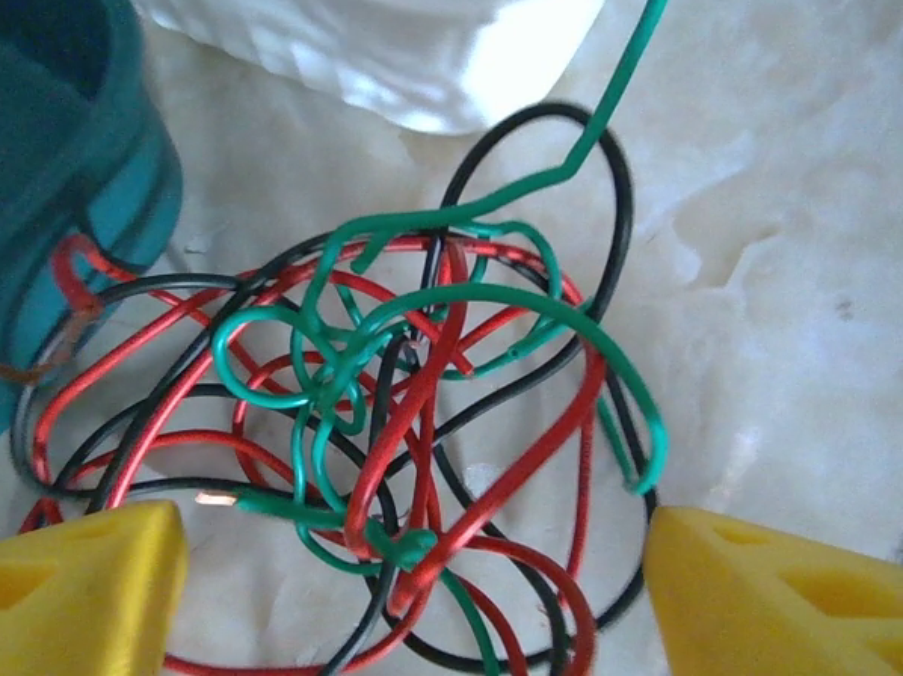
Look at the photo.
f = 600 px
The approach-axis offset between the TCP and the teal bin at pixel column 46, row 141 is 136 millimeters.
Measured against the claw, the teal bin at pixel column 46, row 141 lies left.
